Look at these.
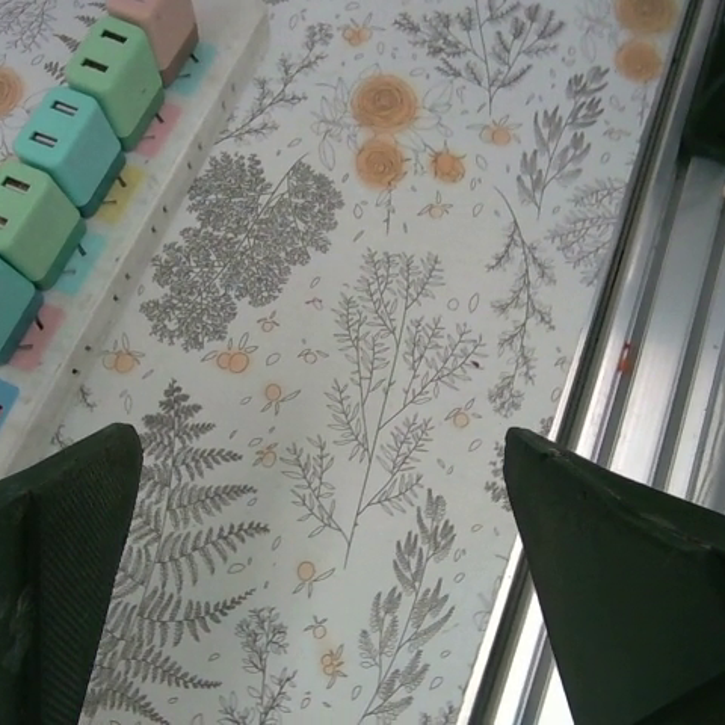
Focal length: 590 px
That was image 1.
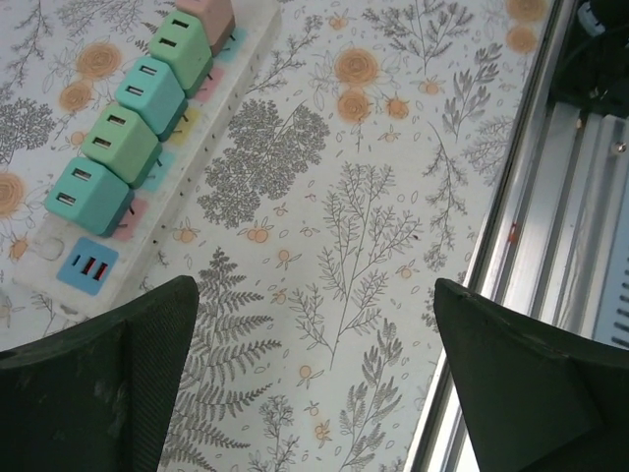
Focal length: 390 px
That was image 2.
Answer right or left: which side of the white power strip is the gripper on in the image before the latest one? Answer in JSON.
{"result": "right"}

